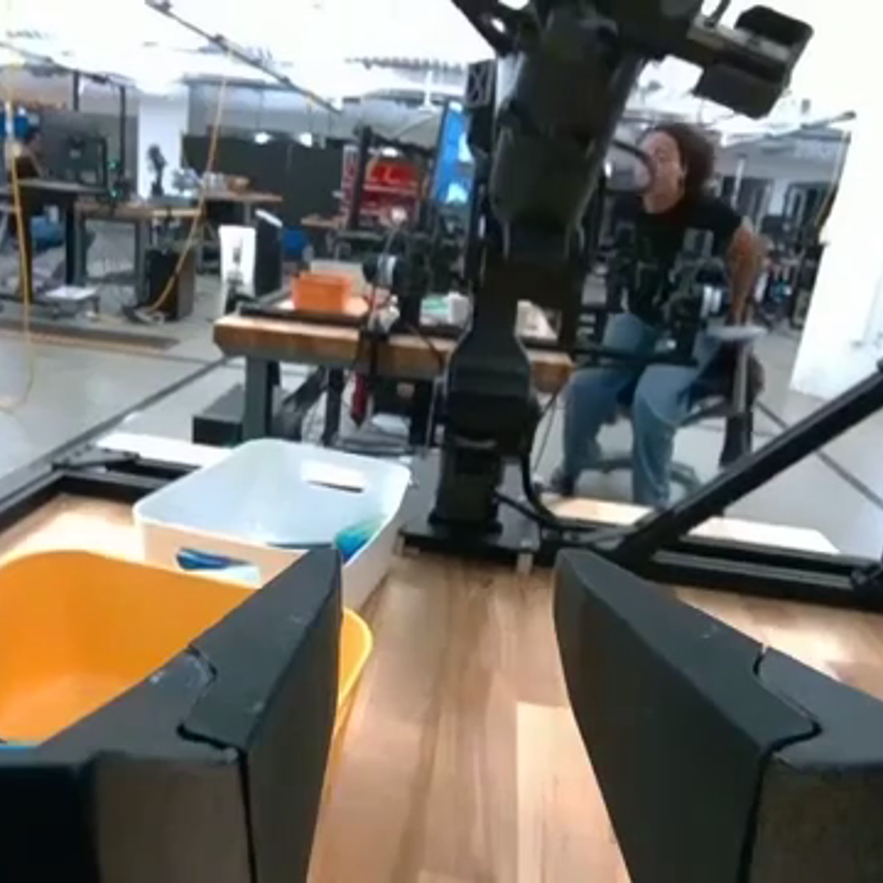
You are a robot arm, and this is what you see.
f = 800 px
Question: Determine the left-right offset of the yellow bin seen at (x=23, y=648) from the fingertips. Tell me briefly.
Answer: From here, 8.2 in to the left.

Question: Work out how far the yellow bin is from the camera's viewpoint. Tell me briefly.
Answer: Around 16.9 in.

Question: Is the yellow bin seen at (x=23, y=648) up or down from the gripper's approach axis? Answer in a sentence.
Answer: The gripper should go down.

